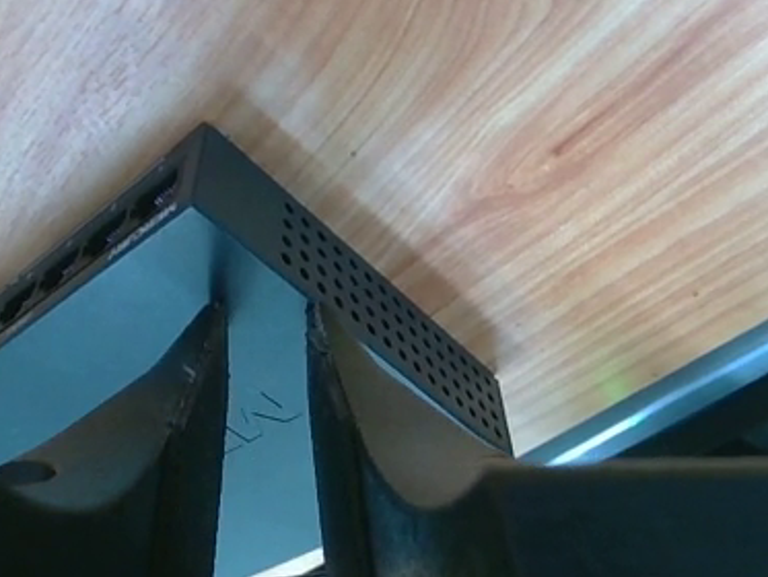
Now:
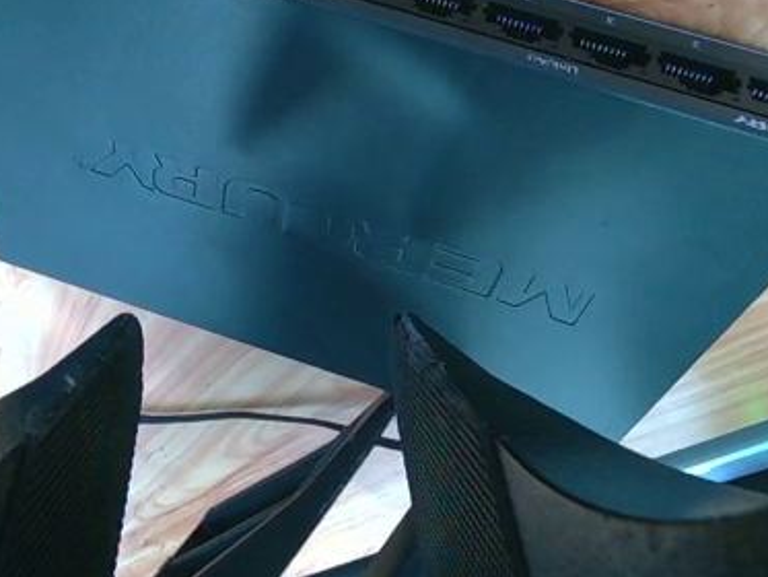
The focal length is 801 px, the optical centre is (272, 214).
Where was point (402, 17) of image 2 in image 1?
moved
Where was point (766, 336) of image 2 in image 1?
[648, 296]
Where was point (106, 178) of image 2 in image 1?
moved
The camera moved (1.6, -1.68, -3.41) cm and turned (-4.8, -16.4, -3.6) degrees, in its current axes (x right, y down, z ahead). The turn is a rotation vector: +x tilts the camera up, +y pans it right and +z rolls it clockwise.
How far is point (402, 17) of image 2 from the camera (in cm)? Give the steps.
Same point in image 1: it moved, so can't triangulate
Depth by eye ~ 12.7 cm
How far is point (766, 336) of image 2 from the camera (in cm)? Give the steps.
Same point in image 1: (648, 296)
Lens distortion: too large to triangulate
Depth by eye ~ 18.1 cm
